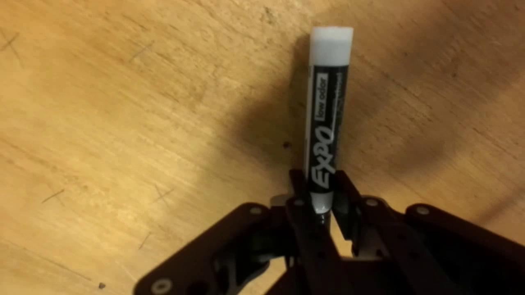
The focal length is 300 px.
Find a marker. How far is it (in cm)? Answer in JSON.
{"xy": [330, 38], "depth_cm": 12.7}
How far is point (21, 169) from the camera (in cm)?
18.0
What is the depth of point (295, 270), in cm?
9.1
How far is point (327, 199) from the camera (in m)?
0.159
